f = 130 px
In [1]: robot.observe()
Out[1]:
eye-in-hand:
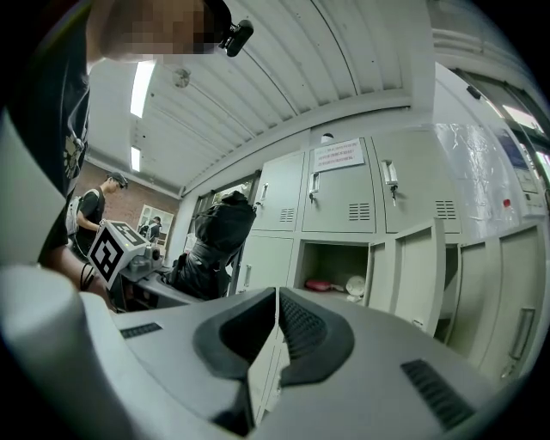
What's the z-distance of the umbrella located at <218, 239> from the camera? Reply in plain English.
6.9 inches, roughly.

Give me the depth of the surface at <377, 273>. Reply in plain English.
Estimated at 11.4 inches.

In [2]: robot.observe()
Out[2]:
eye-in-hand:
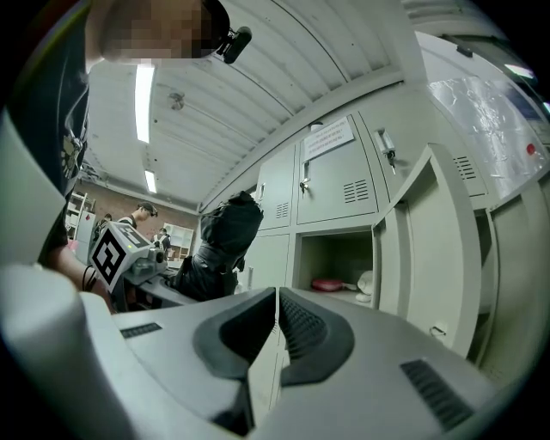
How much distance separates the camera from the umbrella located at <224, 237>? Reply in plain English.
Maybe 6.7 inches.

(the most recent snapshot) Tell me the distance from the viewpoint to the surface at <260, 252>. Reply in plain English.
The depth is 22.4 inches.

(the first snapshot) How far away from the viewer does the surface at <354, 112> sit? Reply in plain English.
Estimated at 38.0 inches.

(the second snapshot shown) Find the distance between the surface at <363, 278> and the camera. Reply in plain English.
15.8 inches, roughly.

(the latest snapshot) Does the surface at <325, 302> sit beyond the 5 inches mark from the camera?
no

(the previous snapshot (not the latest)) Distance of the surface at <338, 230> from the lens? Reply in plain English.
The camera is 16.5 inches from the surface at <338, 230>.

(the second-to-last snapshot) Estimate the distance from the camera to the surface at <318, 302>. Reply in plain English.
Roughly 3.1 inches from the viewpoint.

